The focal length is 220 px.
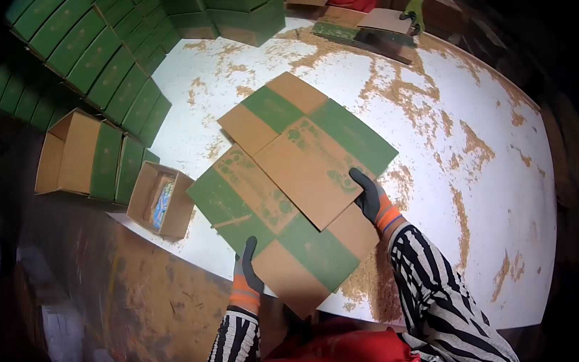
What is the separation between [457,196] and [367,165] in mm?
370

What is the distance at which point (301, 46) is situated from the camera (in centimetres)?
79.3

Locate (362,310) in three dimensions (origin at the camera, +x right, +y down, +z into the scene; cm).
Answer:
(19.7, 34.2, 49.2)

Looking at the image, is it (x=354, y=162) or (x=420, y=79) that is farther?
(x=420, y=79)

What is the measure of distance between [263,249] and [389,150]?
382 mm

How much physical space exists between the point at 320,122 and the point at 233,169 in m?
0.25

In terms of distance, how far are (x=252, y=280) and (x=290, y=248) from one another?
0.11 meters

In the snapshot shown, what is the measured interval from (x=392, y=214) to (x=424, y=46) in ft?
3.00

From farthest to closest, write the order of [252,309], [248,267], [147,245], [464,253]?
[147,245] > [464,253] > [248,267] > [252,309]

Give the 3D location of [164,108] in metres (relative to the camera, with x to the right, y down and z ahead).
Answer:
(-0.479, -0.287, 0.717)

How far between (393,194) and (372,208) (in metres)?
0.17

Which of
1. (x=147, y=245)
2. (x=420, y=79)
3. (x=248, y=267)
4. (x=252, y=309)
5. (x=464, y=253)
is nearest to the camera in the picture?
(x=252, y=309)

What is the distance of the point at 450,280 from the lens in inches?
10.55

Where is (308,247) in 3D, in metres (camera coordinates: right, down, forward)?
(0.041, 0.147, 0.474)

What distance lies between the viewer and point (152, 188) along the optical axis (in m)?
0.60

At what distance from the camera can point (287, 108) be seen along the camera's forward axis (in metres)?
0.59

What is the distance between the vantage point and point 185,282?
1.32m

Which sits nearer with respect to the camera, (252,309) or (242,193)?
(252,309)

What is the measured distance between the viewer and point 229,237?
499 mm

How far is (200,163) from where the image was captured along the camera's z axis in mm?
656

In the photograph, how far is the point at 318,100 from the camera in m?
0.59

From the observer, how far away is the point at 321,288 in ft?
1.44

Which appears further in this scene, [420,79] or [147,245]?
[147,245]
